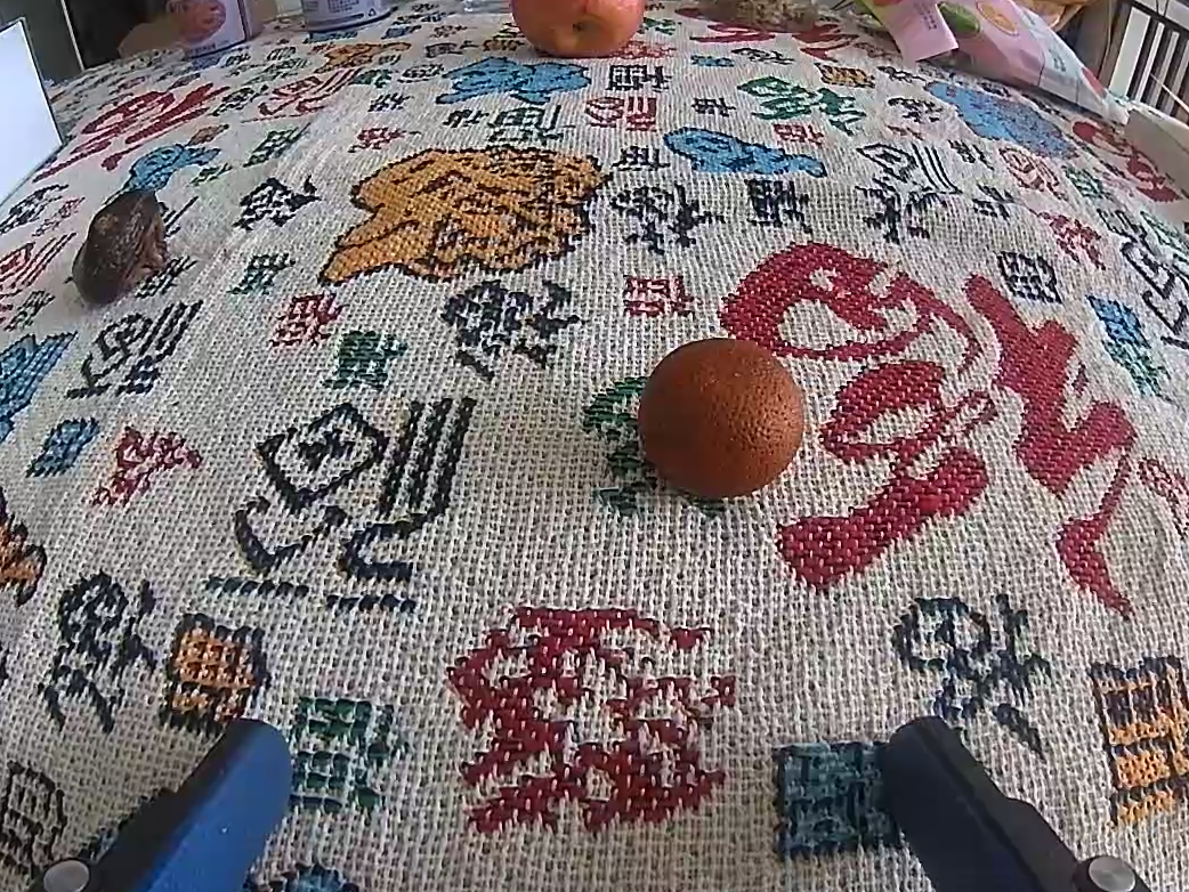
Is the round orange-brown fruit at pixel (x=720, y=416) a place that the red apple reaches by moving closer to the camera or farther from the camera?
closer

Based on the image, is the round orange-brown fruit at pixel (x=720, y=416) less than 2 cm across? (yes/no)
no

Direction in the image for moving the round orange-brown fruit at pixel (x=720, y=416) to the red apple? Answer up or down.
up

